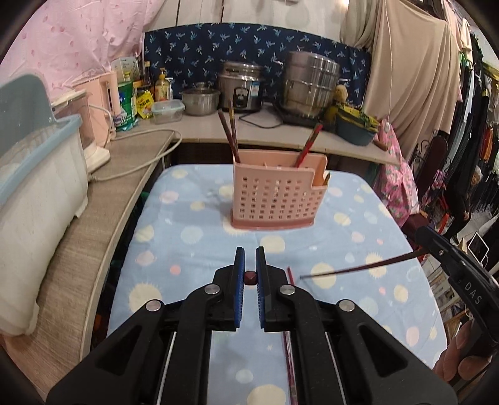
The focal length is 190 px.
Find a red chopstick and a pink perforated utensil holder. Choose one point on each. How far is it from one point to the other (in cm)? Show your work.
Red chopstick: pixel (317, 128), depth: about 33.3 cm
Pink perforated utensil holder: pixel (274, 194), depth: about 34.5 cm
Offset in the image plane: about 15.4 cm
Depth offset = 34.5 - 33.3 = 1.2 cm
Distance = sqrt(offset in the image plane^2 + depth offset^2) = sqrt(15.4^2 + 1.2^2) = 15.4 cm
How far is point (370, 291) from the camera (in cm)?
29.2
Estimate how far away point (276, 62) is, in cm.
90.7
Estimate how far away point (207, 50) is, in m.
0.843
